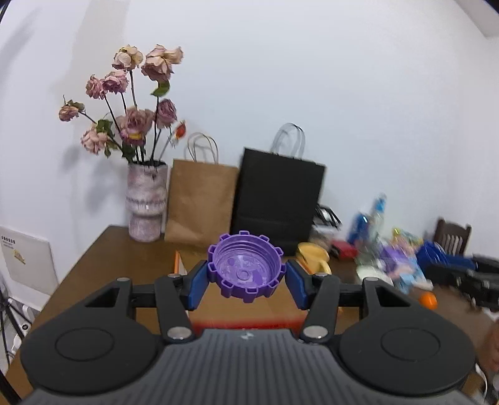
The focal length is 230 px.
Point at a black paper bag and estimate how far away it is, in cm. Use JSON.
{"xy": [278, 199], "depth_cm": 69.1}
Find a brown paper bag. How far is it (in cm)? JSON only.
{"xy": [200, 204], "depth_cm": 70.4}
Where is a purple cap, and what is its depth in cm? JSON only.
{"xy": [245, 269], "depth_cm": 15.1}
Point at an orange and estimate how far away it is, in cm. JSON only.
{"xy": [428, 300], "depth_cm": 50.6}
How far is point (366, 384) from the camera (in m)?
0.04
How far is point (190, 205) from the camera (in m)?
0.70
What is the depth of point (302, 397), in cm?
3.6
